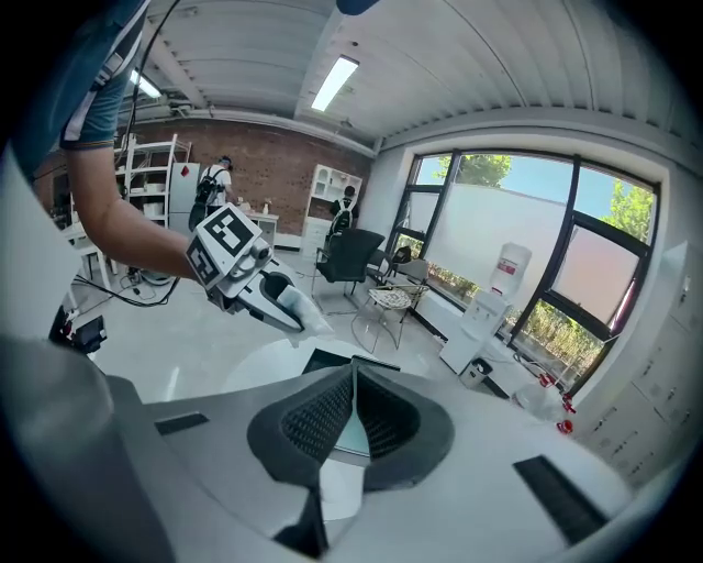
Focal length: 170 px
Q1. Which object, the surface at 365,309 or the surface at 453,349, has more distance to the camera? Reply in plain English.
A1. I think the surface at 365,309.

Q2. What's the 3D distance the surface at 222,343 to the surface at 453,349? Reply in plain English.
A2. I get 2.37 m.

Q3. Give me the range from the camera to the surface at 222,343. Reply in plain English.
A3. It's 1.20 m away.

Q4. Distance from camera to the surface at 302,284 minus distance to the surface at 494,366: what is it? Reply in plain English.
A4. It's 1.14 m farther away.

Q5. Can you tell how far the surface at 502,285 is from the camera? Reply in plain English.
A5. Close to 1.30 m.

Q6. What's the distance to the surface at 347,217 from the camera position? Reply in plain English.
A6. I'd estimate 3.11 m.

